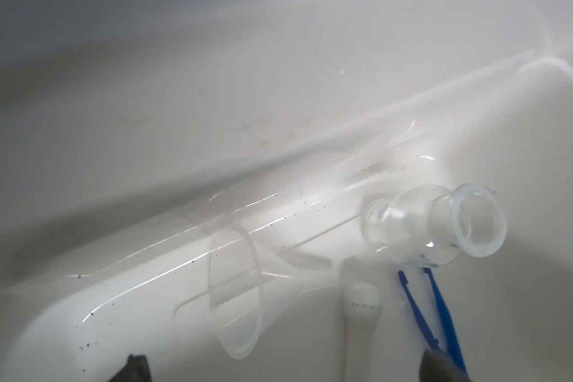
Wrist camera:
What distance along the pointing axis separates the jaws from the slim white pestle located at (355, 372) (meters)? 0.069 m
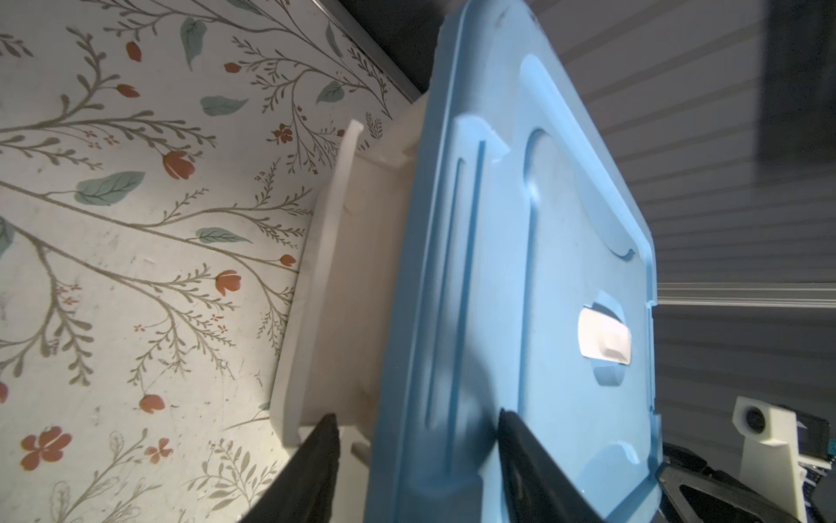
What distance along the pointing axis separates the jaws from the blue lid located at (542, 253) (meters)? 0.059 m
